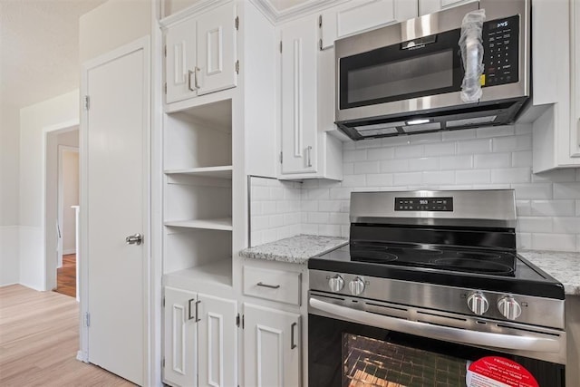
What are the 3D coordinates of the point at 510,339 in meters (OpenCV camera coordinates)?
(0.65, 0.43, 0.86)

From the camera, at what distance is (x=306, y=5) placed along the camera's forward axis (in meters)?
1.62

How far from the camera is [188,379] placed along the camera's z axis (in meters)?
1.64

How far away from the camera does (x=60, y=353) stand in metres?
2.25

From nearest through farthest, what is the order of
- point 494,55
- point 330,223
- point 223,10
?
point 494,55, point 223,10, point 330,223

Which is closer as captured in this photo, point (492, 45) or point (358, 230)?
point (492, 45)

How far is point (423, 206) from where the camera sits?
1518 mm

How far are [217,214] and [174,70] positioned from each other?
1029mm

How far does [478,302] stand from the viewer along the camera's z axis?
0.90 m

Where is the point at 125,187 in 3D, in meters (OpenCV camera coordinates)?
(-1.07, -0.04, 1.89)

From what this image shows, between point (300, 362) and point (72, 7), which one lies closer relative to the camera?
point (300, 362)

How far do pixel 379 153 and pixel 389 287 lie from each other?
0.94 metres

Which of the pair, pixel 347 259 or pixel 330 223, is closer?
pixel 347 259

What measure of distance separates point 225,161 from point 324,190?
2.80ft

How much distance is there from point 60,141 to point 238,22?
429cm

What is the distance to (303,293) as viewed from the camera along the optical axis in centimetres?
130

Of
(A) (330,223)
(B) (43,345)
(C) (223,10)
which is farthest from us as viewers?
(B) (43,345)

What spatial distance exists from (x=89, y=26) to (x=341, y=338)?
2.61 metres

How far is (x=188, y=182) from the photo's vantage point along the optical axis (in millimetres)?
1958

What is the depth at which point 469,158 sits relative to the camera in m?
1.54

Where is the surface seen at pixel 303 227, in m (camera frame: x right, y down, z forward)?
(0.09, 0.23, 1.97)

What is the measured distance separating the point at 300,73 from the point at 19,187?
4.70m

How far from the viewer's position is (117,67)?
1.95 m
